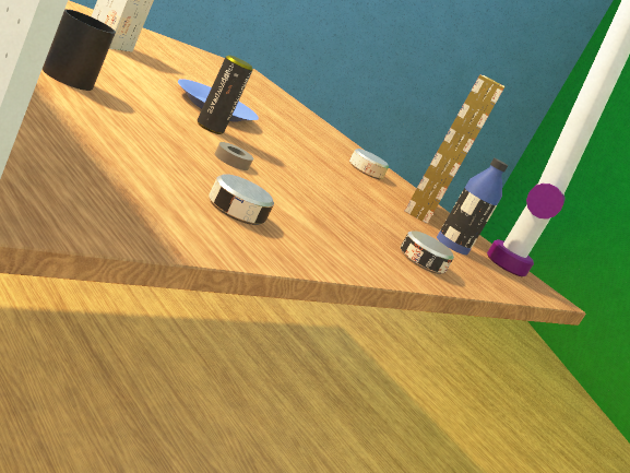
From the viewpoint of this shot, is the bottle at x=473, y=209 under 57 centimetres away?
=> no
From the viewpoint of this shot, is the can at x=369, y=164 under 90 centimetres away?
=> no
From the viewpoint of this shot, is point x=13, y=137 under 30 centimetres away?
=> no
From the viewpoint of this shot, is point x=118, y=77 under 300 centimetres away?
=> yes
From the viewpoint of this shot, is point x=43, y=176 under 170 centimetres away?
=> yes
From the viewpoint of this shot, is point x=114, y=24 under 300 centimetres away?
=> yes
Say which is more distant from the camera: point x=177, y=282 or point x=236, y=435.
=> point x=236, y=435
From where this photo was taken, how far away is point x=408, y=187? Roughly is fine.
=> 177 centimetres
